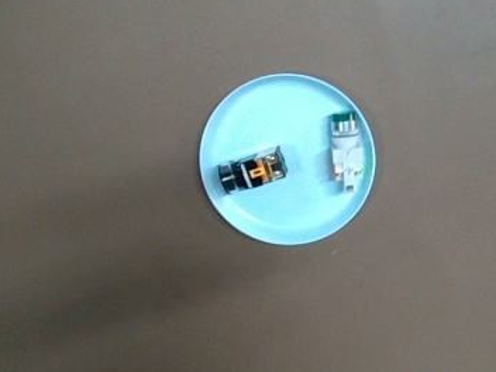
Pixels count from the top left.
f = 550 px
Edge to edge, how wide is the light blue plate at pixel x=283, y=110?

Somewhere near 18.4 cm.

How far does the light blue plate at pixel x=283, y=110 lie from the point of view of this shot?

It's roughly 57.3 cm from the lens.

